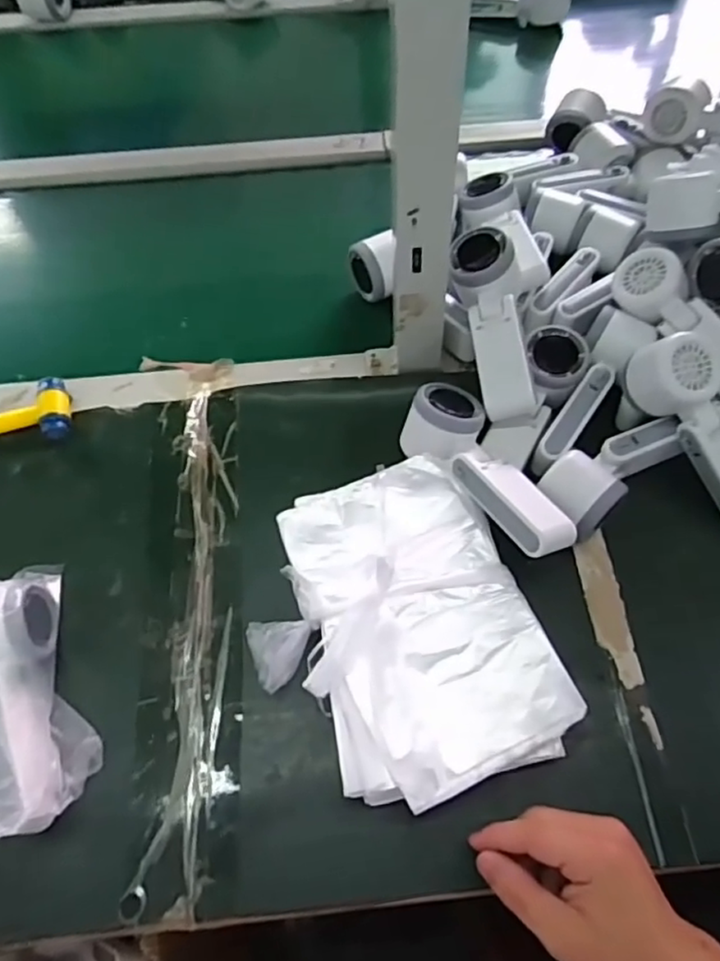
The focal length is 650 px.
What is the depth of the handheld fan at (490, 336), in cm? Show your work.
Endpoints: (476, 228), (506, 424)
Real size ≈ 16.7 cm
Size in pixels = sqrt((506 - 476)^2 + (424 - 228)^2) = 198 px
Depth = focal length * real size / size in pixels = 650 * 16.7 / 198 = 54.8 cm
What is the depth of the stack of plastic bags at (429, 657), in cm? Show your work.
Endpoints: (357, 480), (478, 783)
Real size ≈ 23.3 cm
Size in pixels = sqrt((478 - 357)^2 + (783 - 480)^2) = 326 px
Depth = focal length * real size / size in pixels = 650 * 23.3 / 326 = 46.5 cm
